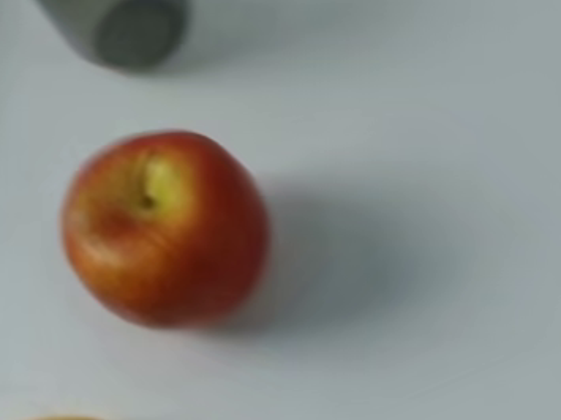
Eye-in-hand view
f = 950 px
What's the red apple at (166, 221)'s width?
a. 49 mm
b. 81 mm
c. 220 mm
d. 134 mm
b
